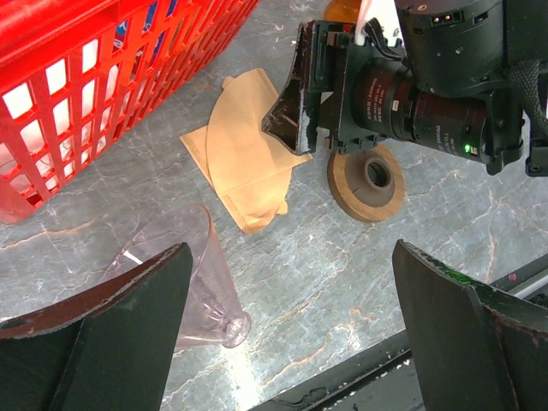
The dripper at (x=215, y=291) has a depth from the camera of 32.2cm.
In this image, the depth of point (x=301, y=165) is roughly 39.4cm.
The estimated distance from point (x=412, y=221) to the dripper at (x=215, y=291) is 25.3cm.
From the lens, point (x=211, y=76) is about 37.7cm away.
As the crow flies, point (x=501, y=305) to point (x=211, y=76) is 35.3cm.
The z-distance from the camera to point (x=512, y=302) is 8.2cm.
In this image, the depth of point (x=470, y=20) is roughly 16.4cm.
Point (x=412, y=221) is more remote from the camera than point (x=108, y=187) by 12.8cm.
